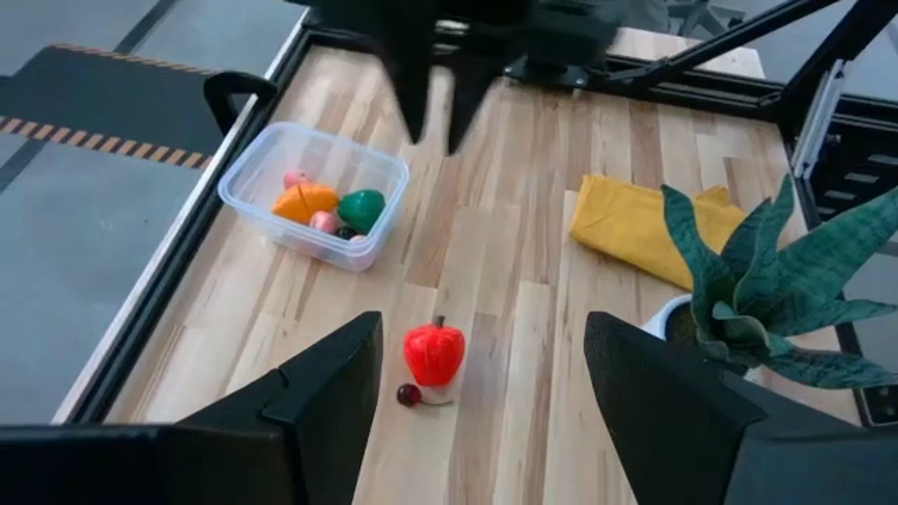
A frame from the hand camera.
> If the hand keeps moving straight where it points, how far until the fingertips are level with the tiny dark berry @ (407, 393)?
0.260 m.
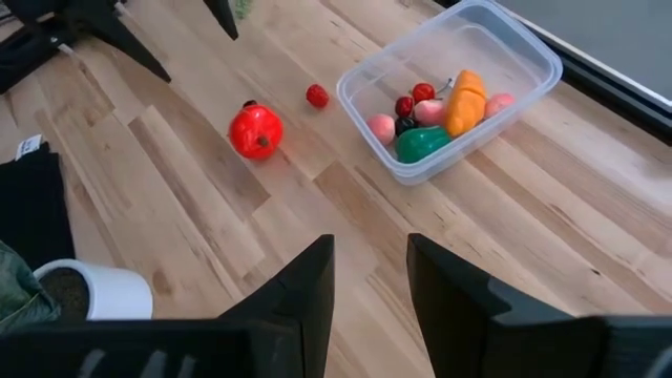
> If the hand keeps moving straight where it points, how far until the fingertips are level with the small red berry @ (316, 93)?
0.320 m.
